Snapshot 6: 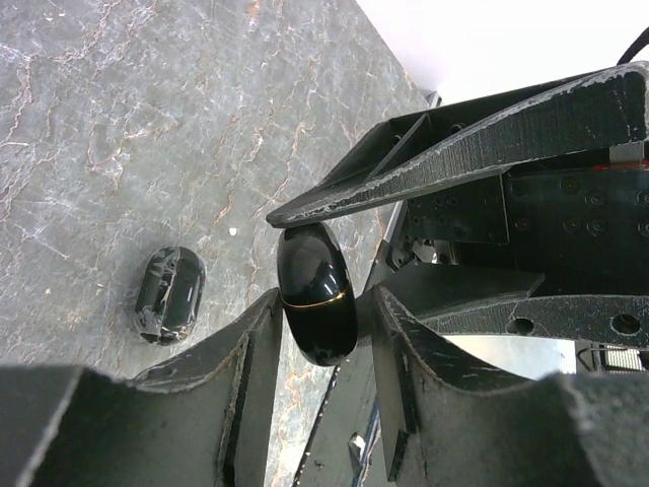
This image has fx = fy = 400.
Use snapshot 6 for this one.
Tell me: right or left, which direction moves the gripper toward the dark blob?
left
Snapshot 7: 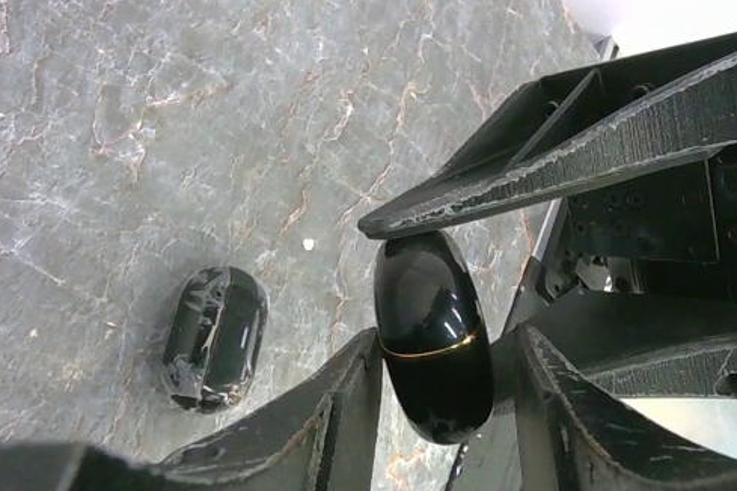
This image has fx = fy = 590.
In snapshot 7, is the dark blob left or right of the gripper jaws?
left
